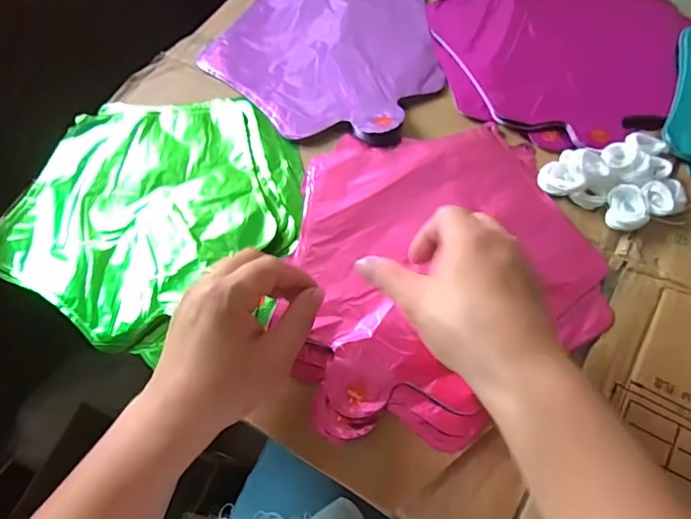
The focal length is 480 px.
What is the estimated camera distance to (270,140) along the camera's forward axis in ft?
1.462

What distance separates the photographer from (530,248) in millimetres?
371

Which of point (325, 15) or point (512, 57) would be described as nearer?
point (512, 57)

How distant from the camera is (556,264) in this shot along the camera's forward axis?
1.197ft

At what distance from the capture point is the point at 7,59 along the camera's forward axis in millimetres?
777

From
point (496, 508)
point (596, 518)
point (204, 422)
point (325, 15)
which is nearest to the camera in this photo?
point (596, 518)

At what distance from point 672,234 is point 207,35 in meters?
0.490

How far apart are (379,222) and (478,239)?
14.3cm

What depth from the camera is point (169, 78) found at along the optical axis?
1.645 feet

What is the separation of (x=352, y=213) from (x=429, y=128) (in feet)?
0.379

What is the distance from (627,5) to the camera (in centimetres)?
50.4

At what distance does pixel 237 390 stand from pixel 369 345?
10.5 centimetres

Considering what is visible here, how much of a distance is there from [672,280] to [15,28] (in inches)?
36.51

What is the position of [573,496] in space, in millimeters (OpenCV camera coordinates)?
(99, 103, 202)

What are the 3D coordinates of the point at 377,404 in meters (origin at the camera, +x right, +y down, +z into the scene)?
(0.022, 0.100, 0.323)

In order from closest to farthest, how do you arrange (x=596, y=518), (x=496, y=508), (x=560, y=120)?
(x=596, y=518) < (x=496, y=508) < (x=560, y=120)

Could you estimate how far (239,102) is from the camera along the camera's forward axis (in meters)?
0.465

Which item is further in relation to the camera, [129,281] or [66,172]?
[66,172]

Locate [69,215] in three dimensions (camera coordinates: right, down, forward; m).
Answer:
(-0.239, -0.037, 0.421)

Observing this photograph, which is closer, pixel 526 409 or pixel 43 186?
pixel 526 409

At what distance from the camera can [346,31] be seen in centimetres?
50.9

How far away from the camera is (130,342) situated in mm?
365

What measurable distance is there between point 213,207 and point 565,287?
0.952 ft
